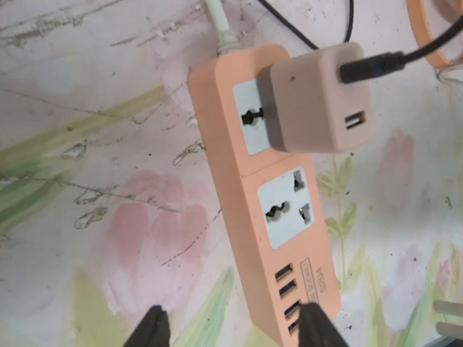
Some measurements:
**Before grasping, in my camera's picture, do I need to go up or down to point straight at the beige adapter cube near <321, 100>?**
Up.

**What left-right shift would put the TCP in line with the beige adapter cube near <321, 100>?**
Right by 3.4cm.

**Forward distance along the tool axis, fingertips to the beige adapter cube near <321, 100>?**
About 5.0cm.

